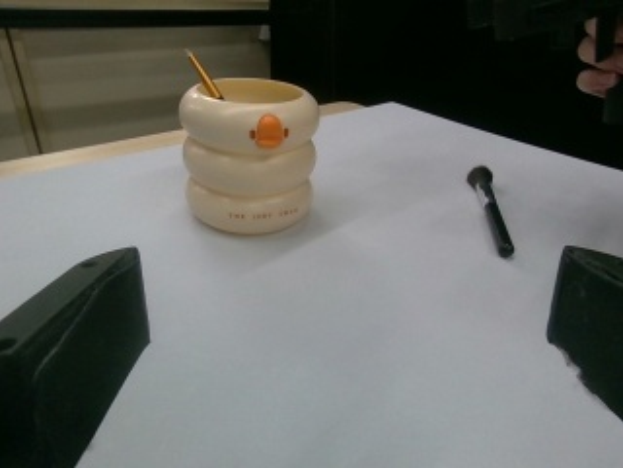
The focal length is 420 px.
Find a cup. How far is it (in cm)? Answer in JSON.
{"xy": [250, 129], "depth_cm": 27.2}
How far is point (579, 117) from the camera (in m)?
0.885
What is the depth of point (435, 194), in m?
0.408
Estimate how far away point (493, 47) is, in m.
0.999
